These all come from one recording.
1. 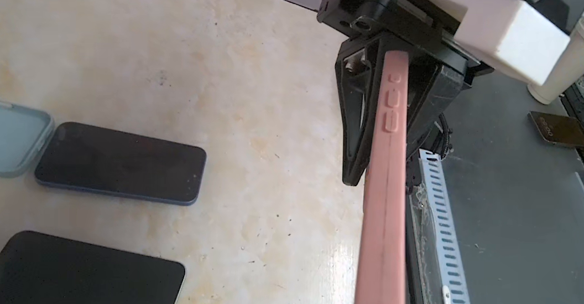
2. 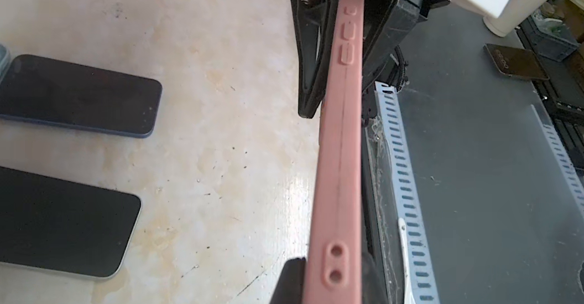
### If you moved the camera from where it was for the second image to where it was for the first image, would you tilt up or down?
up

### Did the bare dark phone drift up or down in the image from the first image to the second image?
up

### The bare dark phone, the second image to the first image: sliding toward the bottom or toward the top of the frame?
toward the bottom

